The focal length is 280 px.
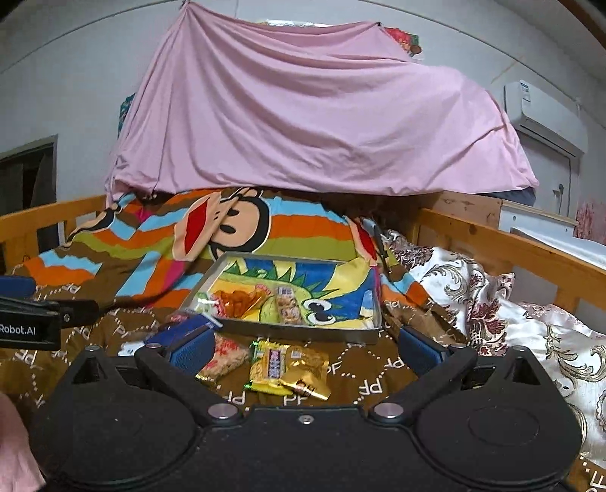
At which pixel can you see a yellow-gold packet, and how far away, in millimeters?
(290, 364), 366 millimeters

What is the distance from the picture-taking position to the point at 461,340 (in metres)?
0.37

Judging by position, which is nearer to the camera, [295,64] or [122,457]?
[122,457]

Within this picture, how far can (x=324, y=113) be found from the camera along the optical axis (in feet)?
2.76

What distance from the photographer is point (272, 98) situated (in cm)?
87.7

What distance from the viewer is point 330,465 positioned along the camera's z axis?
0.134 ft

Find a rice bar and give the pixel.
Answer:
(288,306)

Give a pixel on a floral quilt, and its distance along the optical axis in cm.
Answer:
[511,310], 33.8 cm

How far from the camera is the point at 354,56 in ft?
3.13

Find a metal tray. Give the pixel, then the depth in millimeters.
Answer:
(303, 330), 448 millimeters

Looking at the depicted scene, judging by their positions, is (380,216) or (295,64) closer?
(295,64)

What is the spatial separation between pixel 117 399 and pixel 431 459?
0.07 metres

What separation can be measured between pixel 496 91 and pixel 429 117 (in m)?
0.96

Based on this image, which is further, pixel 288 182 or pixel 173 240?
pixel 288 182

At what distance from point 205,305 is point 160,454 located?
46.4cm

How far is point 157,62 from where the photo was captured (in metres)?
0.87

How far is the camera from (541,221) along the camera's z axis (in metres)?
0.55

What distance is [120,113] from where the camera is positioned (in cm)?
103.5

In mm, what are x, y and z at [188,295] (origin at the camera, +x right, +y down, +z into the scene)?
(-227, 66, 510)

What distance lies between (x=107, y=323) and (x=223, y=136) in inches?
31.59

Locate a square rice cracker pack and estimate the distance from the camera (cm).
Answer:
(223,357), 35.9 cm

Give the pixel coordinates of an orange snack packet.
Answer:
(236, 299)

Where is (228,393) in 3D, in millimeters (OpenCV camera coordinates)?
(-99, 167, 319)
